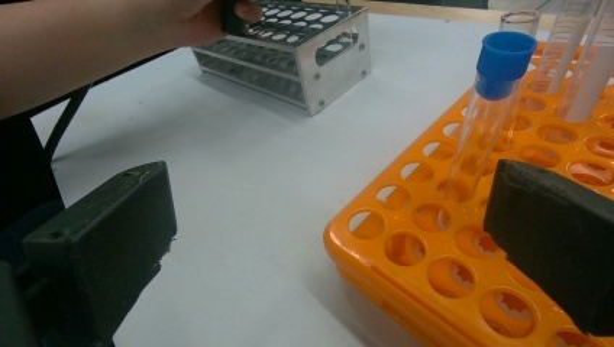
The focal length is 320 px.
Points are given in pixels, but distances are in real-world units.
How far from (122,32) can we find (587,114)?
1.185 feet

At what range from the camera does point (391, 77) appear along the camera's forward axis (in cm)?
35.1

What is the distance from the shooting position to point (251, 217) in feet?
0.803

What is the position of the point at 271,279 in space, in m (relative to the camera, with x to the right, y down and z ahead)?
(-0.022, 0.069, 0.202)

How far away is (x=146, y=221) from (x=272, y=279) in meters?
0.140

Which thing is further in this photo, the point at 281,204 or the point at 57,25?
the point at 57,25

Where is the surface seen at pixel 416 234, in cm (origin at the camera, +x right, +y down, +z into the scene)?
(5.2, 2.9, 14.8)

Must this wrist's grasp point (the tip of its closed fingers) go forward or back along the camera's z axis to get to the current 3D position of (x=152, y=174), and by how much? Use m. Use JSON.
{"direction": "back", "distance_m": 0.034}

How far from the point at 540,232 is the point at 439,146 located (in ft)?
0.413

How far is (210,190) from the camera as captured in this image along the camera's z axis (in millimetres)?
278

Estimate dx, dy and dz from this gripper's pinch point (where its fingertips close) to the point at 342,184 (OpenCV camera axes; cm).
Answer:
(2.0, 0.2, 13.7)

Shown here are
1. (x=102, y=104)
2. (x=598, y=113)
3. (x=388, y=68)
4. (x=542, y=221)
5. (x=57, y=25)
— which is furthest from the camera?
(x=102, y=104)

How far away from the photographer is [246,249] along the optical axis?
223 millimetres

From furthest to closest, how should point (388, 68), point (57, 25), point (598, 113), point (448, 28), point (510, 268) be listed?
1. point (448, 28)
2. point (388, 68)
3. point (57, 25)
4. point (598, 113)
5. point (510, 268)

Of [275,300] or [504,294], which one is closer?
[504,294]

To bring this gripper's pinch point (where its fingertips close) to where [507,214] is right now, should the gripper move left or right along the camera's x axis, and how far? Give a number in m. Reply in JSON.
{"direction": "right", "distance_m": 0.042}

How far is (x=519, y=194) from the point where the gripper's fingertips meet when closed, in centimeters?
5.6

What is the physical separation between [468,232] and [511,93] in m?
0.066

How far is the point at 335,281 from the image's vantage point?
0.629 feet

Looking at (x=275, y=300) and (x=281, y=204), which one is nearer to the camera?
(x=275, y=300)

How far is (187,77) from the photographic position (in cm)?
47.3

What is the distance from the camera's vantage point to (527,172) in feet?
0.244

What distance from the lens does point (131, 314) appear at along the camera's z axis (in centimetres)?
20.4

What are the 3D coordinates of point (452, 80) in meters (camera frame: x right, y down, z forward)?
(0.150, -0.095, 0.321)

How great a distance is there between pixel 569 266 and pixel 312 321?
13.8 cm

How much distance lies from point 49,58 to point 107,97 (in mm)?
214

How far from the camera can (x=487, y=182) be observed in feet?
0.530
